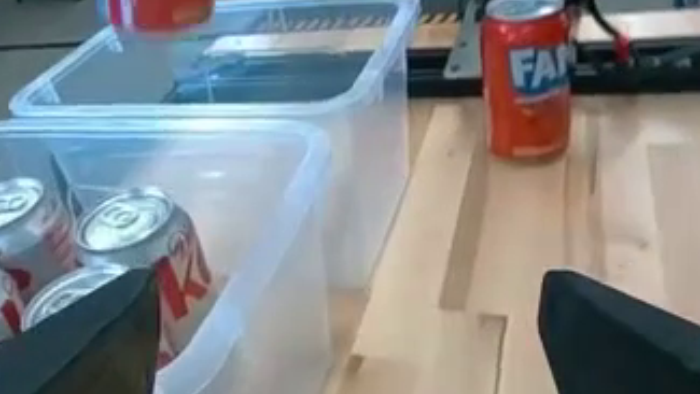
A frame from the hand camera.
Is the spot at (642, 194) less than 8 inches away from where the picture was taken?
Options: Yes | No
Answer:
No
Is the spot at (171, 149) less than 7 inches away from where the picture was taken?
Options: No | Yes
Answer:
No
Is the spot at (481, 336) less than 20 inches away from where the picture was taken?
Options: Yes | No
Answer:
Yes
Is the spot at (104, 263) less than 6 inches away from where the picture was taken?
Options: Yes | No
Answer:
No
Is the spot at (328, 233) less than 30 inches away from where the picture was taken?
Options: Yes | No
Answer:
Yes
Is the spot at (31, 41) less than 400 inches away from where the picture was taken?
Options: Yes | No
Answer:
Yes
